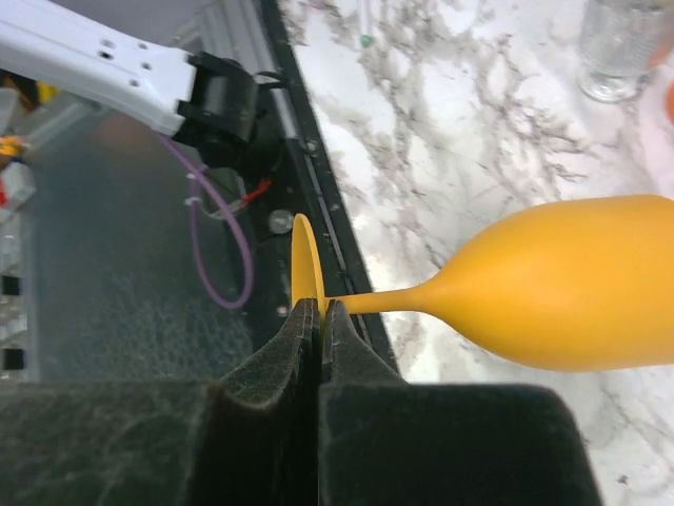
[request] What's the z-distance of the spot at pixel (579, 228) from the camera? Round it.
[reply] 0.16 meters
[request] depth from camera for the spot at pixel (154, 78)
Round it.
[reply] 0.34 meters
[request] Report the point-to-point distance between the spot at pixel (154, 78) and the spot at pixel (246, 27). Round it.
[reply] 0.29 meters
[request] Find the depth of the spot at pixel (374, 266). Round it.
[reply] 0.42 meters
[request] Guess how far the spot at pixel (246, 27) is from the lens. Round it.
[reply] 0.57 meters
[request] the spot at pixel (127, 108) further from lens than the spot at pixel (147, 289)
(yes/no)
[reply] no
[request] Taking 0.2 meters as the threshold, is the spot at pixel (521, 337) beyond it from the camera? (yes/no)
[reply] no
